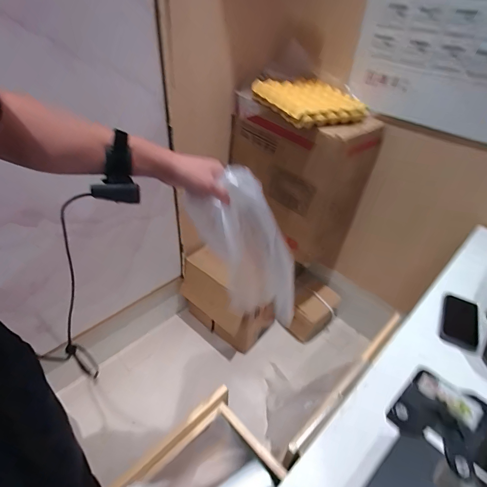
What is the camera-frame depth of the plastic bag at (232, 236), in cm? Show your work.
Opposite edges: (220, 180), (289, 326)
True span parallel to the image plane ~ 29.5 cm
Apparent span = sqrt((289 - 220)**2 + (326 - 180)**2) = 161 px
Focal length ~ 320 px
Distance = focal length * true span / apparent span = 320 * 29.5 / 161 = 58.6 cm
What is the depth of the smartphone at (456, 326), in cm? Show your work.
Opposite edges: (458, 297), (458, 347)
True span parallel to the image plane ~ 11.5 cm
Apparent span = 347 - 297 = 50 px
Distance = focal length * true span / apparent span = 320 * 11.5 / 50 = 73.6 cm
